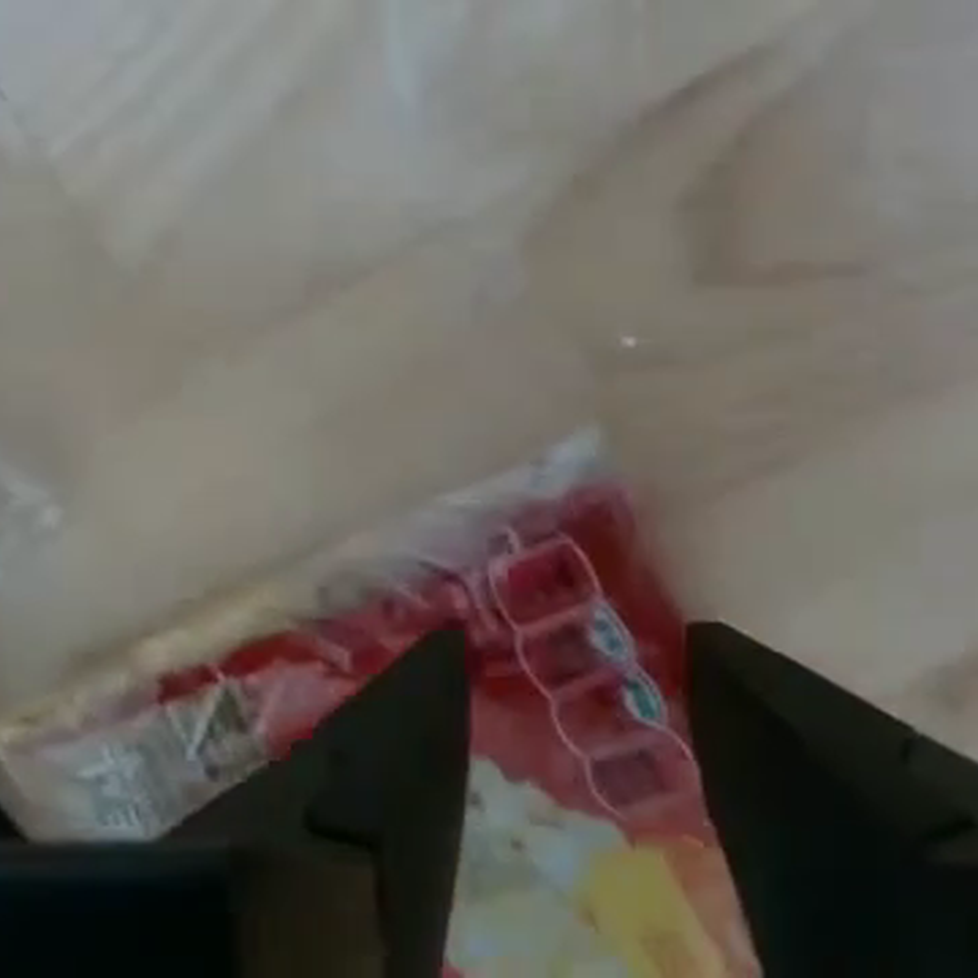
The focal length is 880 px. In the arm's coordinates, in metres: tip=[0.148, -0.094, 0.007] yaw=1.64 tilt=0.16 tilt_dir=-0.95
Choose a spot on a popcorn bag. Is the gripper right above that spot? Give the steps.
Popcorn bag: pixel (180, 715)
Where the gripper would land: (582, 579)
Error right in the picture ≈ -0.069 m
Error up in the picture ≈ -0.035 m
Picture right, in the arm's axes = (cos(yaw), sin(yaw)) = (cos(1.64), sin(1.64)) = (-0.069, 0.998)
Picture up, in the arm's axes = (-sin(yaw), cos(yaw)) = (-0.998, -0.069)
Move = error right · picture right + error up · picture up = -0.069 · (-0.069, 0.998) + (-0.035) · (-0.998, -0.069) = (0.040, -0.066) m
New position = tip + move = (0.148, -0.094) + (0.040, -0.066) = (0.188, -0.160) m
Distance to move = √(0.040² + (-0.066)²) = 0.077 m
Lined up (within 0.02 m)? 0.077 ≥ 0.02, so no
